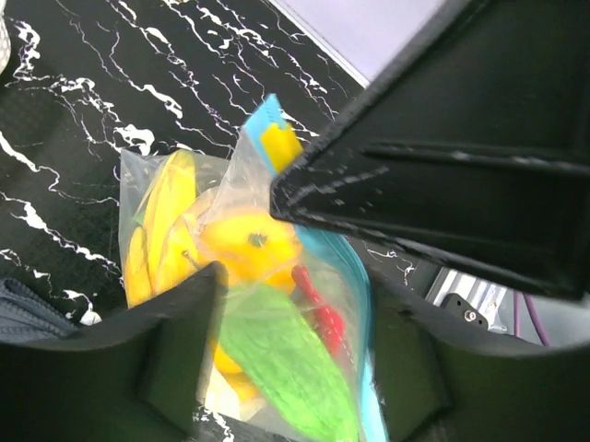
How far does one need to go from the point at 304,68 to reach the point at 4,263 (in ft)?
1.282

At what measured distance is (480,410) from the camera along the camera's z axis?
0.060 metres

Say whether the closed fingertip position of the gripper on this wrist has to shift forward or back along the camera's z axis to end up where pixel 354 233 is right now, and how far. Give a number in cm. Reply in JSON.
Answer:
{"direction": "back", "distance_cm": 5.2}

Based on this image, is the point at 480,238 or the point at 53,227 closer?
the point at 480,238

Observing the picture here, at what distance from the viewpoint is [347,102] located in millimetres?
476

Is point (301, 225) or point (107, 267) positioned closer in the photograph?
point (301, 225)

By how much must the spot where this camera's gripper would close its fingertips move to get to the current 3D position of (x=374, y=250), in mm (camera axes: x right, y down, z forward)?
(99, 12, 296)

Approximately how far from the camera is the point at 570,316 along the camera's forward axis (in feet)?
1.723

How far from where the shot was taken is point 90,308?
333 mm

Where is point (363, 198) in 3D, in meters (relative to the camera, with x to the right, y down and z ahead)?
(0.017, -0.007, 0.092)

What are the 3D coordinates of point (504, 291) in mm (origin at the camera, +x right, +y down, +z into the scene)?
(288, 93, 493)

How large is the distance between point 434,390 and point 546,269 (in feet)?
0.109

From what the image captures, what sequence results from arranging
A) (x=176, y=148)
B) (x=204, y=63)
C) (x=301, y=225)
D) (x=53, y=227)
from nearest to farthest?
1. (x=301, y=225)
2. (x=53, y=227)
3. (x=176, y=148)
4. (x=204, y=63)

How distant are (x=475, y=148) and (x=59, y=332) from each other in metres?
0.352

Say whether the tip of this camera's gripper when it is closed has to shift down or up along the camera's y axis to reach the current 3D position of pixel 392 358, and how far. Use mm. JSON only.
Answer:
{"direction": "down", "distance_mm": 21}

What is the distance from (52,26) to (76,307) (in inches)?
11.60

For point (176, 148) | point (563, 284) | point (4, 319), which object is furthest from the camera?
point (176, 148)

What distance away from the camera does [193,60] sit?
0.418 metres

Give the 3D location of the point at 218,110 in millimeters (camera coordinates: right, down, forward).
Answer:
(-90, -133, 415)

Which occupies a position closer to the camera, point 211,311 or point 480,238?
point 480,238

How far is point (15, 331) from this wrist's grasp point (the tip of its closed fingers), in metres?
0.277

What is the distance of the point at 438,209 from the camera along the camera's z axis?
0.270 ft

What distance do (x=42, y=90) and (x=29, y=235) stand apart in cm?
14.9

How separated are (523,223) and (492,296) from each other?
1.568ft

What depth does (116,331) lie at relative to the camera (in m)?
0.075

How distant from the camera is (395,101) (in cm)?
8.2

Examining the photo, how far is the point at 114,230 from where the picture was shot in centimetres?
35.3
